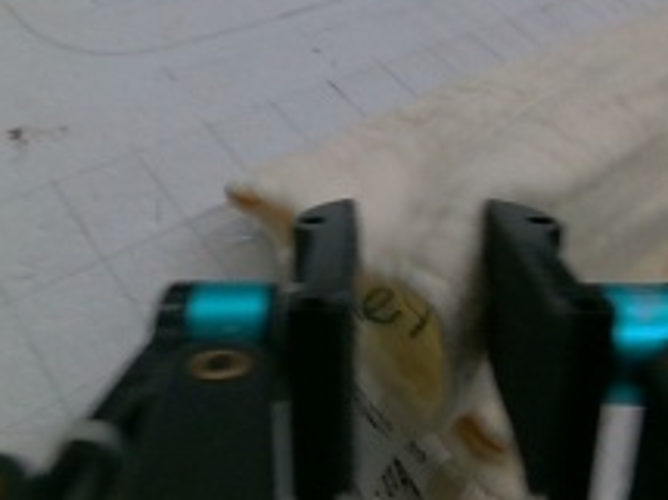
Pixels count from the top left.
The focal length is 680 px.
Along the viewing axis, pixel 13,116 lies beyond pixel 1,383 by 0.039 m.
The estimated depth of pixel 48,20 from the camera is 0.186 m.
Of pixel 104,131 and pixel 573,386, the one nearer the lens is pixel 573,386.
